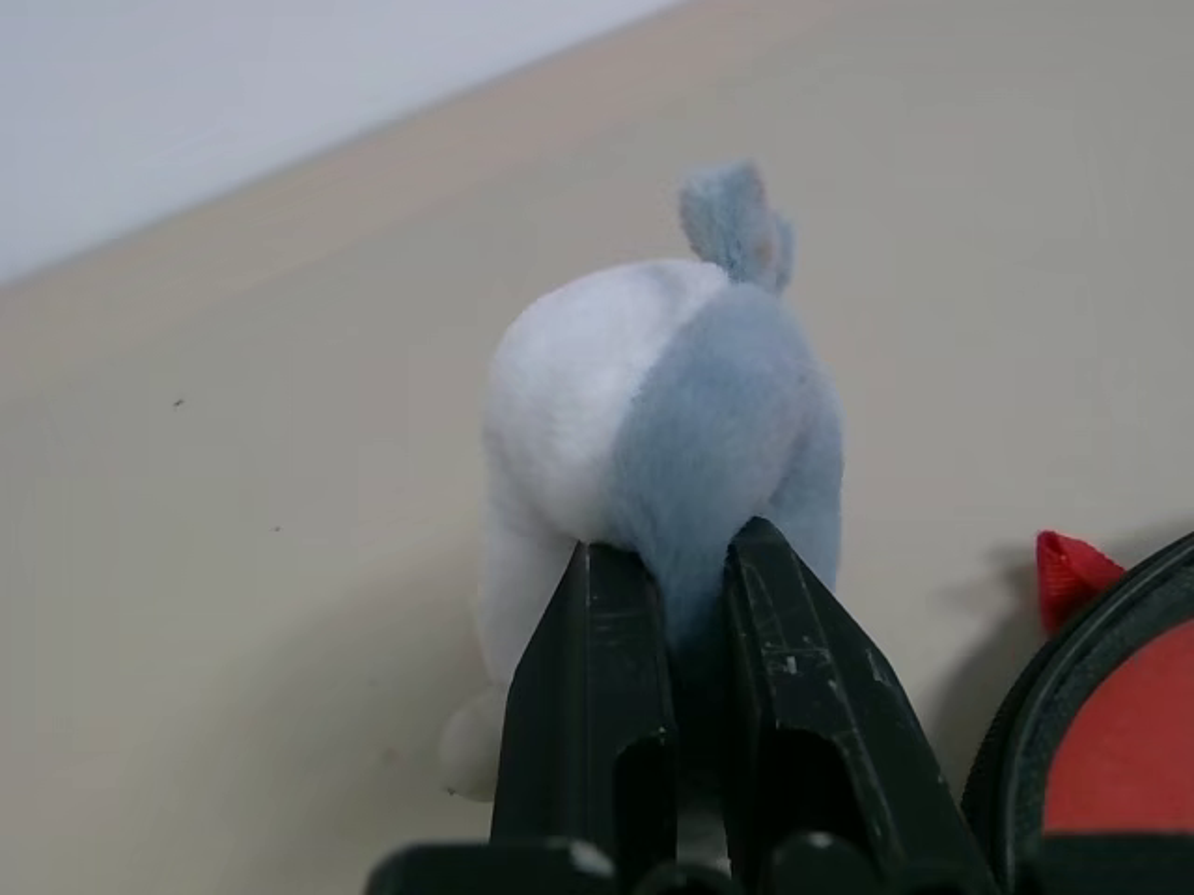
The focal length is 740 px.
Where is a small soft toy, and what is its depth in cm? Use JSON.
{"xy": [661, 405], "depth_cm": 7.7}
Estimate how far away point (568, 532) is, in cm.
8.3
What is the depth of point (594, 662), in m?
0.064
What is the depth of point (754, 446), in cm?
7.8
